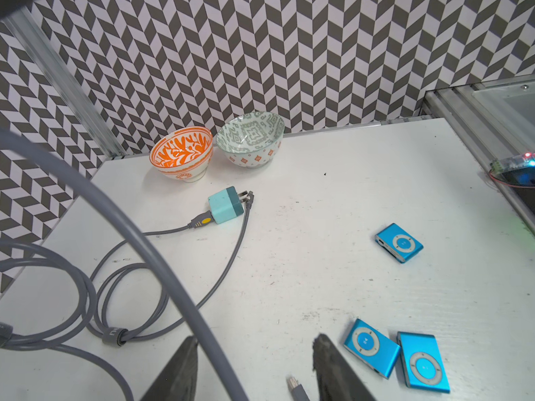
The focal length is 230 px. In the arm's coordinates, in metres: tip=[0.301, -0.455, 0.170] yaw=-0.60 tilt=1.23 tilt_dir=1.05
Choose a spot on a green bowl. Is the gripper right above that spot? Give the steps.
Green bowl: pixel (249, 138)
Spot straight below the gripper: (289, 395)
Gap right in the image ~ -0.019 m
Gap up in the image ~ 0.358 m
Image right, in the arm's axes = (cos(yaw), sin(yaw)) = (cos(-0.60), sin(-0.60)) = (0.825, -0.565)
Image up, in the arm's axes = (-sin(yaw), cos(yaw)) = (0.565, 0.825)
Move = gap right * image right + gap up * image up = -0.019 * (0.825, -0.565) + 0.358 * (0.565, 0.825) = (0.187, 0.306) m
Target = tip + move = (0.301, -0.455) + (0.187, 0.306) = (0.488, -0.149) m
Distance to move = sqrt(0.187**2 + 0.306**2) = 0.359 m
Lined up (within 0.02 m)? 0.359 >= 0.02, so no
